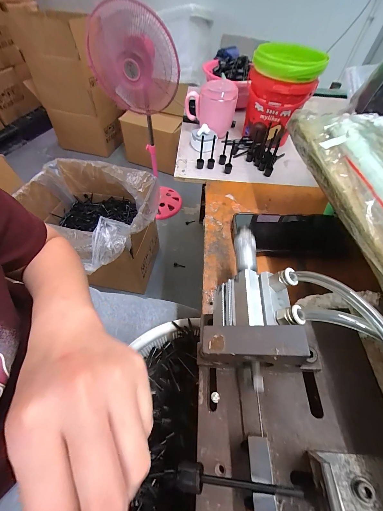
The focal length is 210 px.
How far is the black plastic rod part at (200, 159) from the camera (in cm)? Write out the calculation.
Opposite edges: (202, 135), (200, 169)
True span ≈ 6.7 cm
Apparent span = √((202 - 200)² + (169 - 135)²) = 34 px
Distance from the camera = focal length · true span / apparent span = 210 · 6.7 / 34 = 41.4 cm
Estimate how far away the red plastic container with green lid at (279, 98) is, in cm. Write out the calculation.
Opposite edges: (307, 46), (280, 145)
True span ≈ 22.2 cm
Apparent span = √((307 - 280)² + (145 - 46)²) = 103 px
Distance from the camera = focal length · true span / apparent span = 210 · 22.2 / 103 = 45.3 cm
